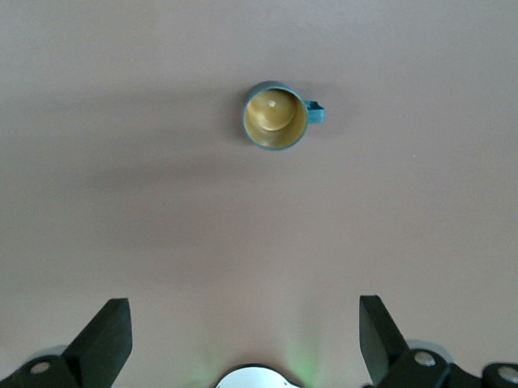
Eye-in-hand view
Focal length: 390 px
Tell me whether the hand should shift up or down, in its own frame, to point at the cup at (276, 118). Up
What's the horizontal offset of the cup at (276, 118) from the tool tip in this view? Right 2.2cm
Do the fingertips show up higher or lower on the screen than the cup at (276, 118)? Lower
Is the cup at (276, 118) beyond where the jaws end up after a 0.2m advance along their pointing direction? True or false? True
